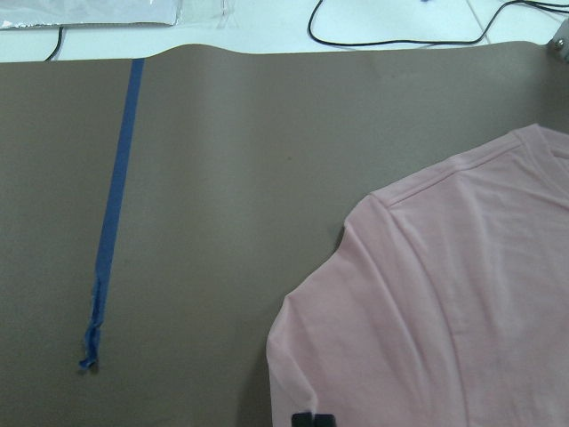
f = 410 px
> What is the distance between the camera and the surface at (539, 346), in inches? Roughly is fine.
9 inches
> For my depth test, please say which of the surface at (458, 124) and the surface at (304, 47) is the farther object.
the surface at (304, 47)
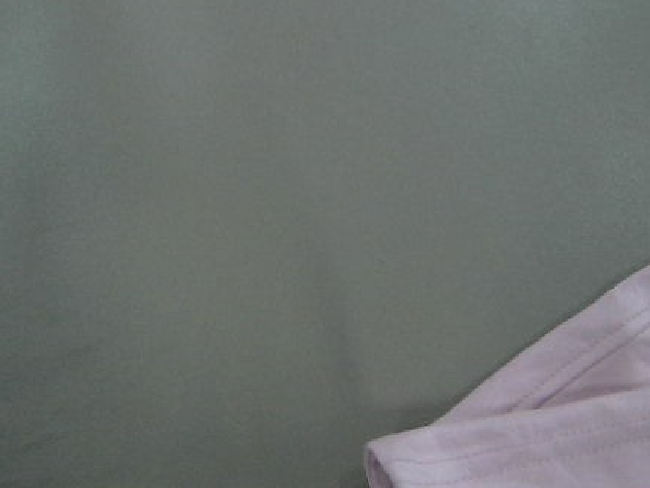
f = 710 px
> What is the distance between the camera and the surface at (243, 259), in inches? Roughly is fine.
9 inches
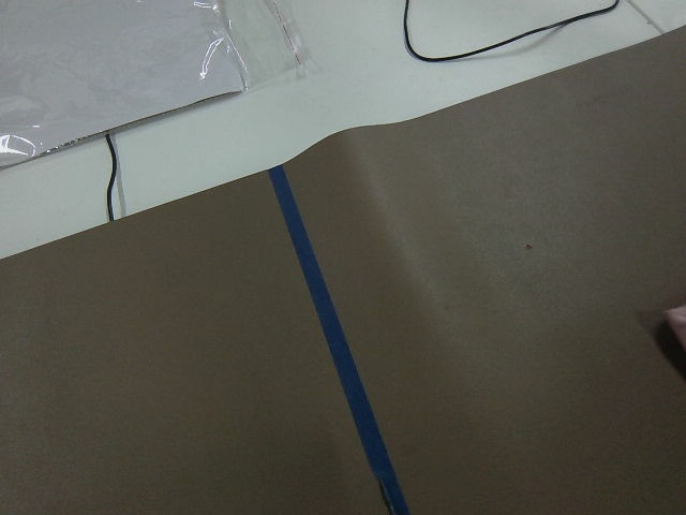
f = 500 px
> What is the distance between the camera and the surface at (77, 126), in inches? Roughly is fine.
20 inches
